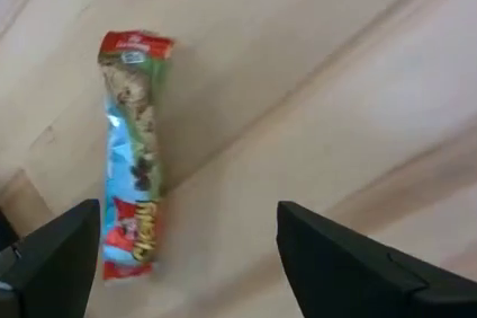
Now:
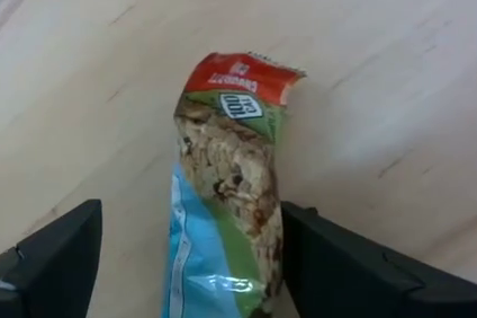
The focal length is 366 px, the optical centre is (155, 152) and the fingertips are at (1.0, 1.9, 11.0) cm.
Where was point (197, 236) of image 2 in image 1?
[115, 125]
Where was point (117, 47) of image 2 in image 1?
[82, 28]
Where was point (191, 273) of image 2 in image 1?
[115, 145]
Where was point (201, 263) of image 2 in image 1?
[118, 140]
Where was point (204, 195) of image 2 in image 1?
[116, 103]
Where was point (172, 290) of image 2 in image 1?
[108, 158]
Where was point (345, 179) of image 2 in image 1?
[200, 96]
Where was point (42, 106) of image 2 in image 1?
[40, 67]
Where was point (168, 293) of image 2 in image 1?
[107, 161]
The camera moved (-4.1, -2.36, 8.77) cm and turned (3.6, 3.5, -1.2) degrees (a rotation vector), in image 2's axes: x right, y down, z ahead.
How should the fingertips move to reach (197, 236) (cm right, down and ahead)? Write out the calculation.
Same point in image 1: (115, 125)
Lens distortion: small
Corrected for the turn = (115, 125) rotated by (-3.6, -3.5, 1.2) degrees = (93, 147)
Parallax in x = 93 - 197 = -104 px
Pixels from centre = 93 - 155 = -62 px
Depth = (focal length · move right - pixels from centre · move ahead) / parallax = (366 · (-4.1) - (-62) · 8.77) / (-104) = (-1500.6 - (-543.74)) / (-104) = -956.86 / (-104) = 9.2 cm
Right of the camera = (x - centre x) · depth / focal length = (197 - 155) · 9.2 / 366 = 1.1 cm
Down from the camera = (y - centre y) · depth / focal length = (236 - 152) · 9.2 / 366 = 2.1 cm
Offset = (right, down, depth) - fingertips = (1.1, 2.1, 9.2) - (1.0, 1.9, 11.0) = (0.1, 0.2, -1.8) cm
Between the fingers? yes
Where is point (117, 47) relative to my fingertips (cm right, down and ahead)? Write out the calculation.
Same point in image 1: (82, 28)
Lens distortion: small
Corrected for the turn = (82, 28) rotated by (-3.6, -3.5, 1.2) degrees = (62, 50)
Parallax in x = 62 - 117 = -55 px
Pixels from centre = 62 - 155 = -93 px
Depth = (focal length · move right - pixels from centre · move ahead) / parallax = (366 · (-4.1) - (-93) · 8.77) / (-55) = (-1500.6 - (-815.61)) / (-55) = -684.99 / (-55) = 12.5 cm
Right of the camera = (x - centre x) · depth / focal length = (117 - 155) · 12.5 / 366 = -1.3 cm
Down from the camera = (y - centre y) · depth / focal length = (47 - 152) · 12.5 / 366 = -3.6 cm
Offset = (right, down, depth) - fingertips = (-1.3, -3.6, 12.5) - (1.0, 1.9, 11.0) = (-2.3, -5.5, 1.5) cm
Between the fingers? no
